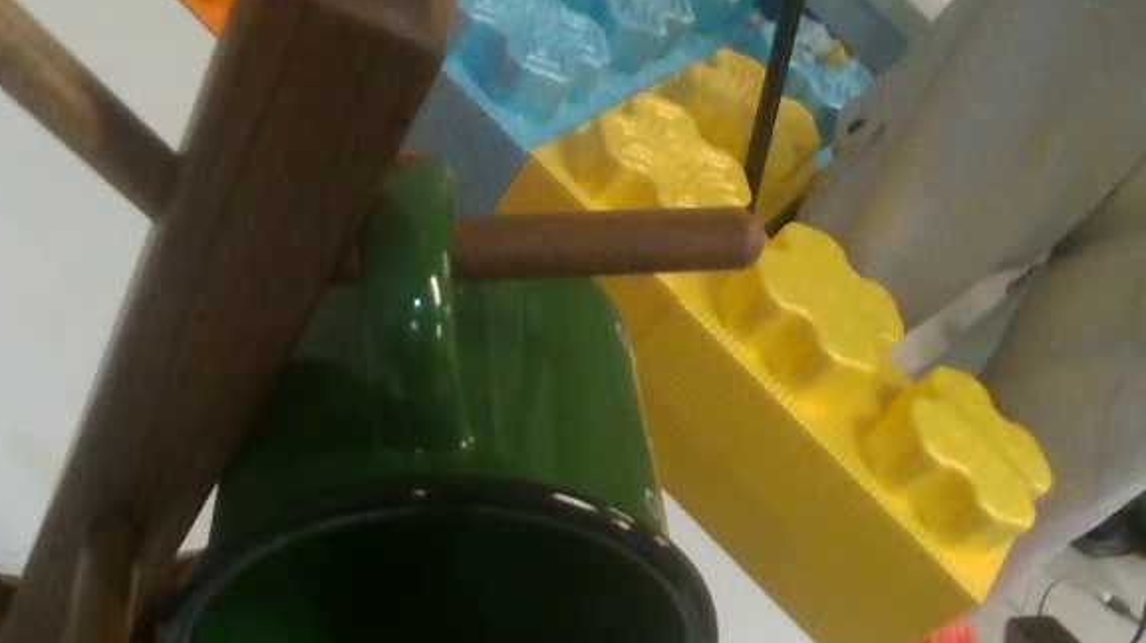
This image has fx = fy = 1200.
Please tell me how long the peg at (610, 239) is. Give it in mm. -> 43 millimetres
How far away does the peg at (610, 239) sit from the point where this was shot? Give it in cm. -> 17 centimetres
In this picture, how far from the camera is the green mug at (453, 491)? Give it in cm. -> 17 centimetres
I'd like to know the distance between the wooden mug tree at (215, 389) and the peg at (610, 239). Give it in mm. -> 62 millimetres
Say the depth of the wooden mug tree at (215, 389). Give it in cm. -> 18 centimetres
